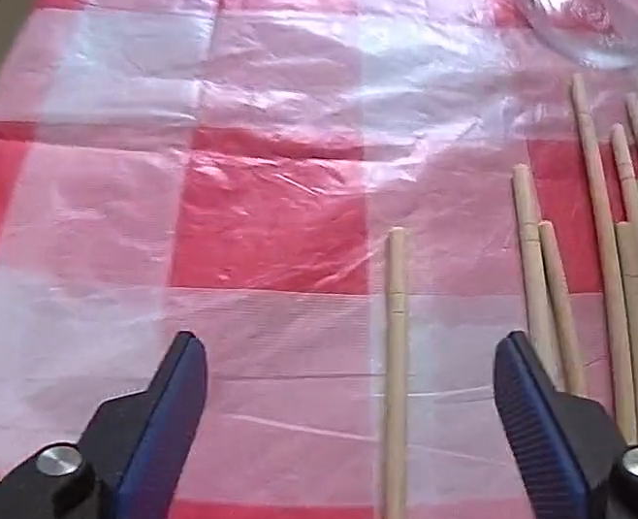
**Question:** Depth to pixel (x=65, y=275), please. (Unit: centimeters) Return JSON.
**Answer:** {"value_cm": 16.2}

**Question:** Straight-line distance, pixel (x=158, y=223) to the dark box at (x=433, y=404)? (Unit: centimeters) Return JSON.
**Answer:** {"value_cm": null}

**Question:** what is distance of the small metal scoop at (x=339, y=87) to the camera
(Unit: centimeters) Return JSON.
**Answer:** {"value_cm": null}

**Question:** What's the 3D distance the single chopstick at (x=395, y=434) to pixel (x=120, y=433)? (Unit: centimeters) Return JSON.
**Answer:** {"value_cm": 8.0}

